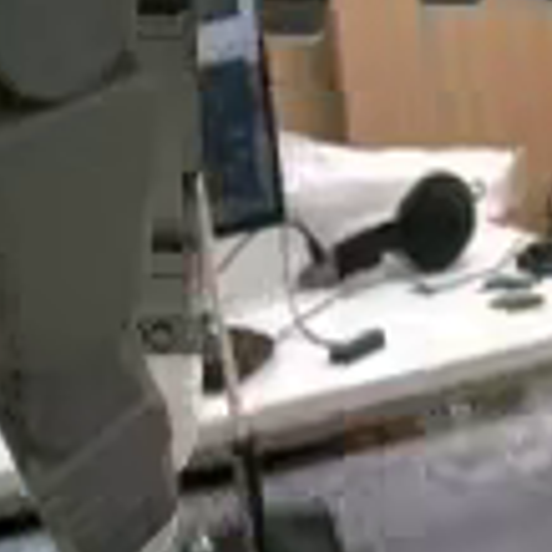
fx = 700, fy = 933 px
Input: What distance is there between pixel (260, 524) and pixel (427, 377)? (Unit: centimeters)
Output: A string stretched from pixel (260, 524) to pixel (427, 377) would measure 40.0 cm.
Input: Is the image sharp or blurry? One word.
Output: Blurry
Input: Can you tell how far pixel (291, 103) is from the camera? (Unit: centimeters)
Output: Relative to the camera, pixel (291, 103) sits at a depth of 268.8 cm.
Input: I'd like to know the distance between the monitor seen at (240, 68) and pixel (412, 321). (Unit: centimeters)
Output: From the monitor seen at (240, 68) to pixel (412, 321) it is 37.3 cm.
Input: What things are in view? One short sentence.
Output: A grey robot-like part, a screen, a black round-headed object with a handle, cables and small dark items on a white table.
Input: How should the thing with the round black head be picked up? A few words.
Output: Gently, by its handle, minding nearby cables.
